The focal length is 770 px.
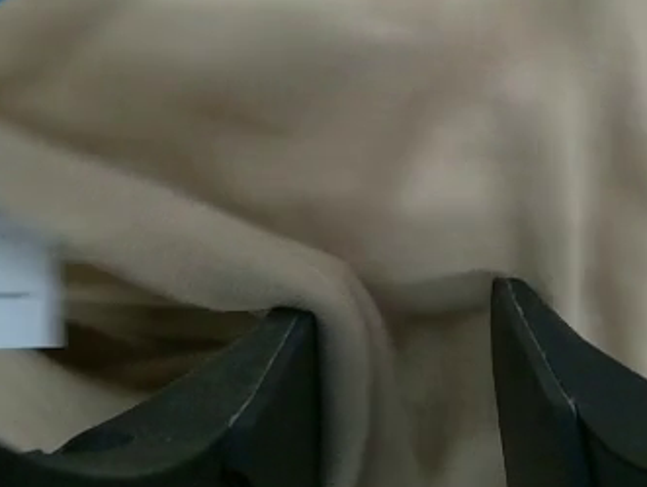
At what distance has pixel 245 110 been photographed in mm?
154

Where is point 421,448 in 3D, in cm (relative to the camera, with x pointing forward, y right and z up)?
(15.0, 1.9, -3.9)

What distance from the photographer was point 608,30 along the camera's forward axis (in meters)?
0.145

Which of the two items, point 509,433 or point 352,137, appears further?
point 352,137

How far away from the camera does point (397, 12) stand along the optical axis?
0.147 meters

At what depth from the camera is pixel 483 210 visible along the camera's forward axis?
0.149 m

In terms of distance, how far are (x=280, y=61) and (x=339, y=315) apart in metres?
0.050

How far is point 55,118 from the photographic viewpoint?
16.0 cm

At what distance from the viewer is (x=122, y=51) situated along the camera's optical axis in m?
0.153

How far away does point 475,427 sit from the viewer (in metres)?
0.150

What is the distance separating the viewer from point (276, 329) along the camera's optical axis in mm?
116

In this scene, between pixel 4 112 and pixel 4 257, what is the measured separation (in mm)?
29

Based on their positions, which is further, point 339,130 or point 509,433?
point 339,130

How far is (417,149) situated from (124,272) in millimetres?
60

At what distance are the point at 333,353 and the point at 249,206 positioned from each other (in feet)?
0.116

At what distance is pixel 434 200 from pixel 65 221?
7.0 cm

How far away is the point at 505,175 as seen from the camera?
0.149 m

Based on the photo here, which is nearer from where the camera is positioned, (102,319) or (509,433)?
(509,433)

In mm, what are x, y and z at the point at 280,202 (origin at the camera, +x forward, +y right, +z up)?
(154, -8, 8)

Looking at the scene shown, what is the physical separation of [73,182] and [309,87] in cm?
4.8

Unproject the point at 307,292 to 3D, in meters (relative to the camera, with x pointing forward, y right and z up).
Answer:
(0.138, -0.002, -0.008)
